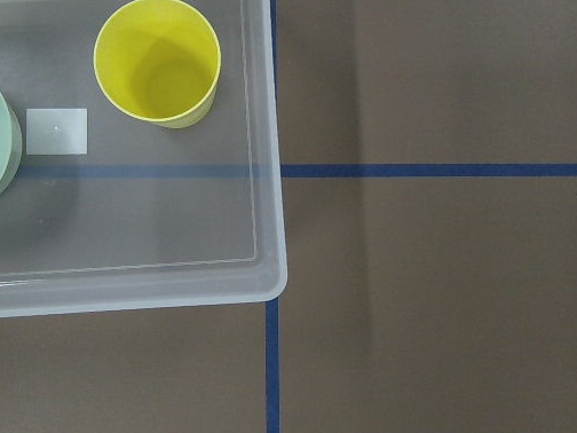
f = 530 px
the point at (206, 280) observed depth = 372 mm
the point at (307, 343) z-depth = 407 mm
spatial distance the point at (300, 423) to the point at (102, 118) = 275 mm
